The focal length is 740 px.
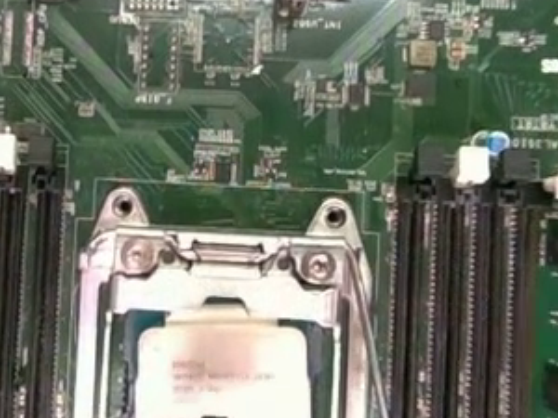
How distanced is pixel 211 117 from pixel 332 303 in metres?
0.057

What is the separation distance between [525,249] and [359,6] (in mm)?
75

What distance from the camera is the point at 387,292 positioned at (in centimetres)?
19.9

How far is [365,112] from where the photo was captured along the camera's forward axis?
0.658 ft

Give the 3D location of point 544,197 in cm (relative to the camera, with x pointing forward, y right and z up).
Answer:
(19.5, 6.4, 0.3)

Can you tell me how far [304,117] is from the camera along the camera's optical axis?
0.651 ft

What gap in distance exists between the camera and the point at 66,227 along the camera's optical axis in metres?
0.191

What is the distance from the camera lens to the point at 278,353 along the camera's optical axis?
0.190 metres

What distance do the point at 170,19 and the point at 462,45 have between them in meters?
0.077

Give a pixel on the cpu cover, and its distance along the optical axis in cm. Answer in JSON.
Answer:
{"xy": [212, 259], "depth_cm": 19.0}

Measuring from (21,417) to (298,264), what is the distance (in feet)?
0.272

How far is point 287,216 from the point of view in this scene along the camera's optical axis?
19.8 cm

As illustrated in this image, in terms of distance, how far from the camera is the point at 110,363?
19.0 centimetres

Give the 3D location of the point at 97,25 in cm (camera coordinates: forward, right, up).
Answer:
(19.2, -4.8, 5.0)

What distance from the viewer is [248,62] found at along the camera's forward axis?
19.7 cm
